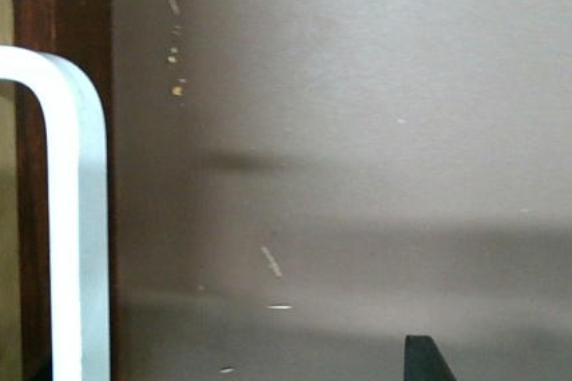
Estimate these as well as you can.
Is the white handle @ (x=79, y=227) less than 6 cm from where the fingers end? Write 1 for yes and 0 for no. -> 0
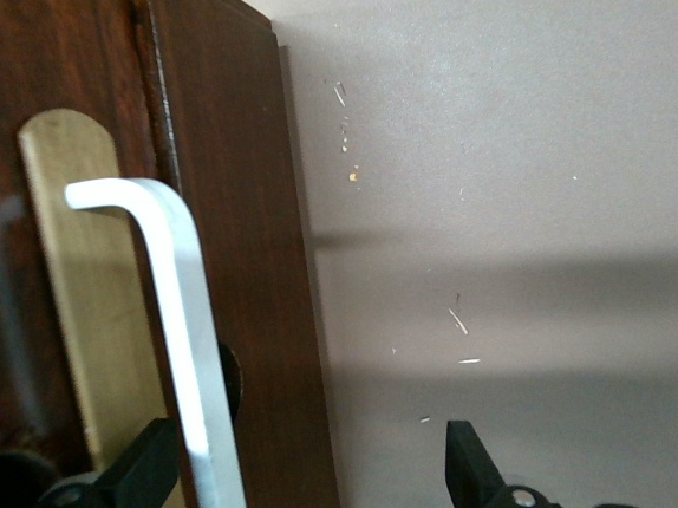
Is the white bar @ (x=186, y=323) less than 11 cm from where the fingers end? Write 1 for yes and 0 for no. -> 1
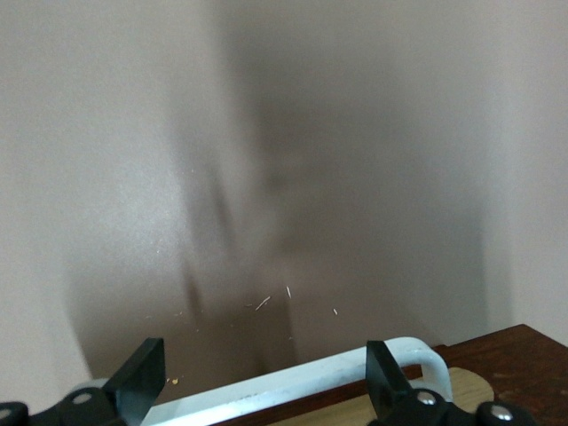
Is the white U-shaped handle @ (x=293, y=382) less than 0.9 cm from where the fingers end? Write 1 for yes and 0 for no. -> 0
